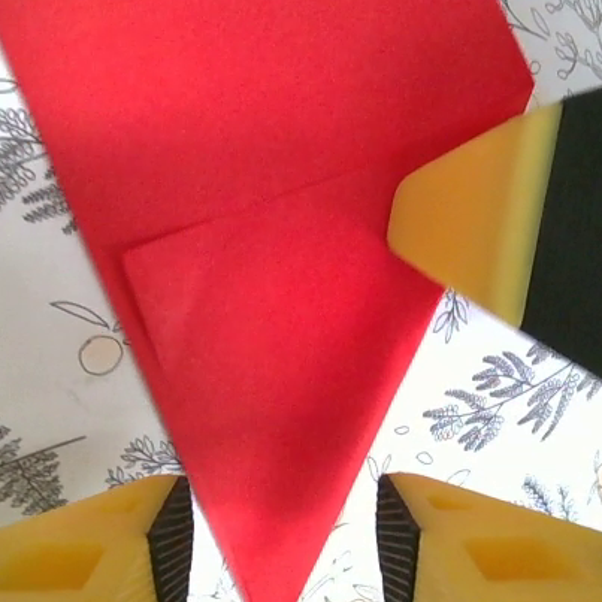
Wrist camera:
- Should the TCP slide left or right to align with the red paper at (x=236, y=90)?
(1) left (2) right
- (1)
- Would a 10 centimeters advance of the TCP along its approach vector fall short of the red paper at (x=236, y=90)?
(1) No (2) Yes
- (1)
